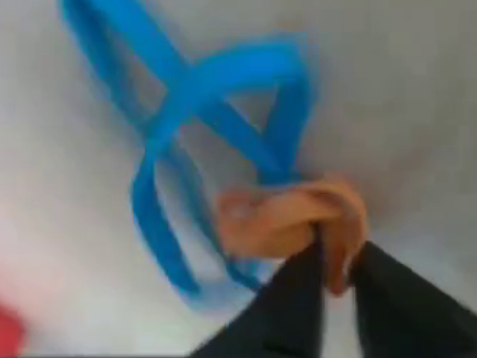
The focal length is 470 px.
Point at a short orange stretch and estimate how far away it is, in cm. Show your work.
Location: (271, 218)
Edges: (224, 193), (361, 245)
Apparent size = √((361 − 224)² + (245 − 193)²) = 147 px
Physical size ≈ 3.3 cm
Depth = focal length × physical size ÷ apparent size = 470 × 3.3 ÷ 147 = 10.6 cm
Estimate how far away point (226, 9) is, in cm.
7.7
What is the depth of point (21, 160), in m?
0.12
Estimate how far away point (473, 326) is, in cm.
6.7
